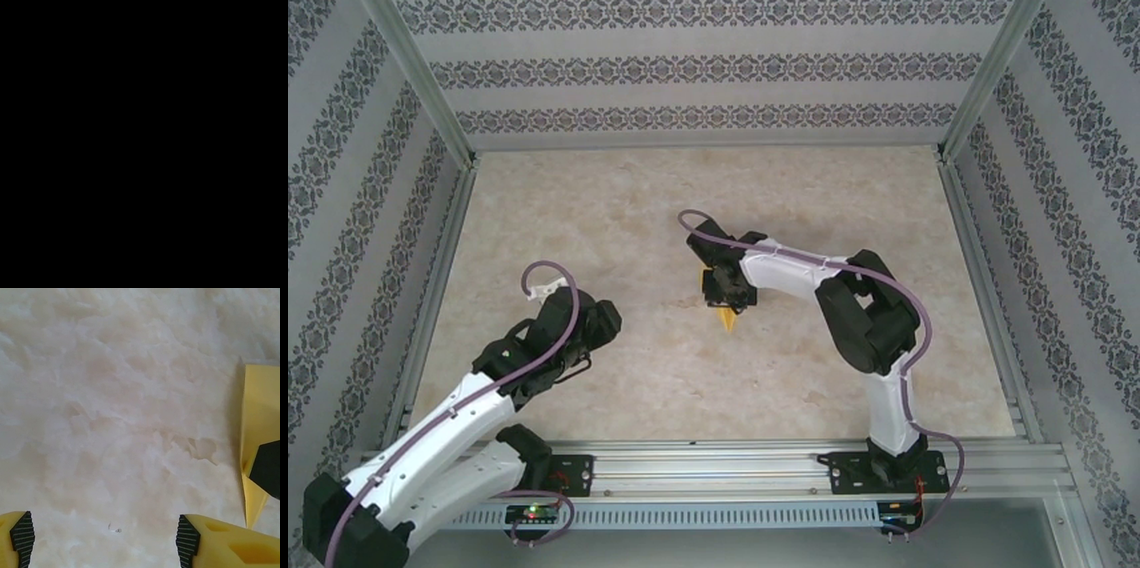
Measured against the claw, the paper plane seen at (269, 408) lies right.
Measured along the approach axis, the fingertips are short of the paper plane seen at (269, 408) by 0.233 m.
